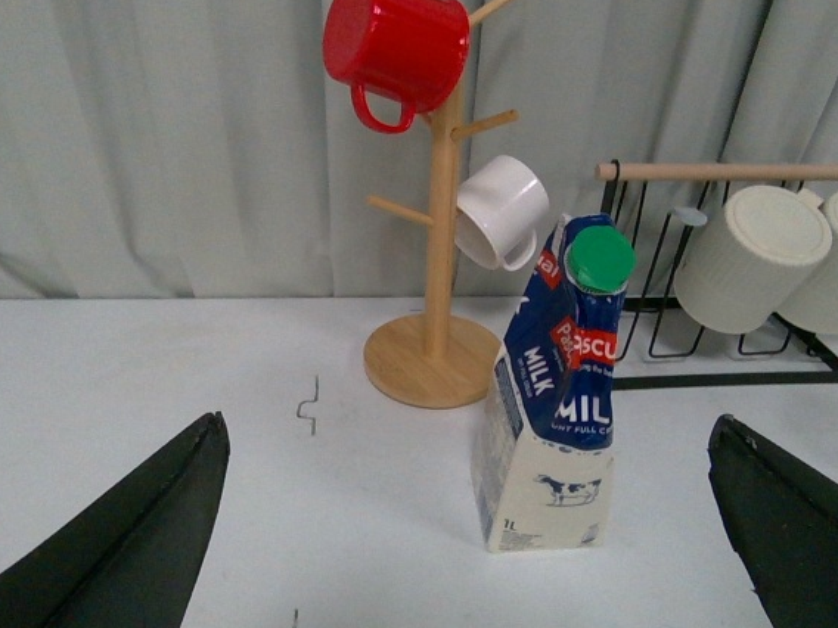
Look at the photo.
* **sideways alignment to the milk at (552, 397):** right: 67 millimeters
* **forward reach from fingertips to the wooden mug tree at (441, 227):** 332 millimeters
* **fingers to the milk at (552, 397) forward along the gripper's pointing direction:** 157 millimeters
